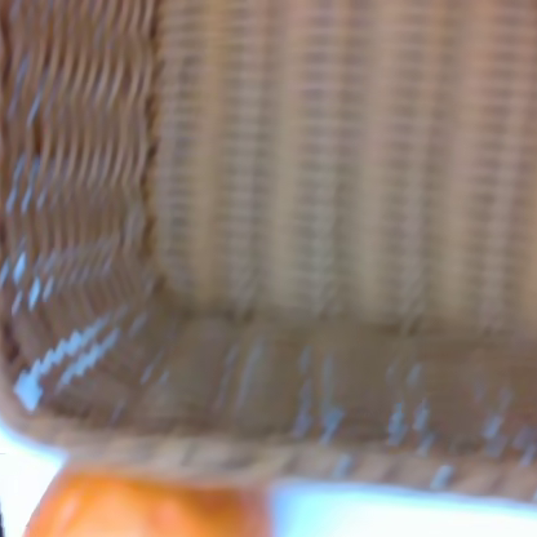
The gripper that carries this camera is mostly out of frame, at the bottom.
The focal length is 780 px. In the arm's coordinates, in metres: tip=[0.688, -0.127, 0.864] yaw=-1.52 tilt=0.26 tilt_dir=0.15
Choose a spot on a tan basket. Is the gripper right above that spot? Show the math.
Tan basket: pixel (327, 239)
Spot straight below the gripper: (311, 389)
Gap right in the picture ≈ 0.006 m
Gap up in the picture ≈ 0.038 m
Picture right, in the arm's axes = (cos(yaw), sin(yaw)) = (cos(-1.52), sin(-1.52)) = (0.051, -0.999)
Picture up, in the arm's axes = (-sin(yaw), cos(yaw)) = (0.999, 0.051)
Move = gap right × picture right + gap up × picture up = 0.006 × (0.051, -0.999) + 0.038 × (0.999, 0.051) = (0.038, -0.004) m
Goal = tip + move = (0.688, -0.127) + (0.038, -0.004) = (0.726, -0.131) m
Distance to move = √(0.038² + (-0.004)²) = 0.038 m
Lined up (within 0.02 m)? 0.038 ≥ 0.02, so no
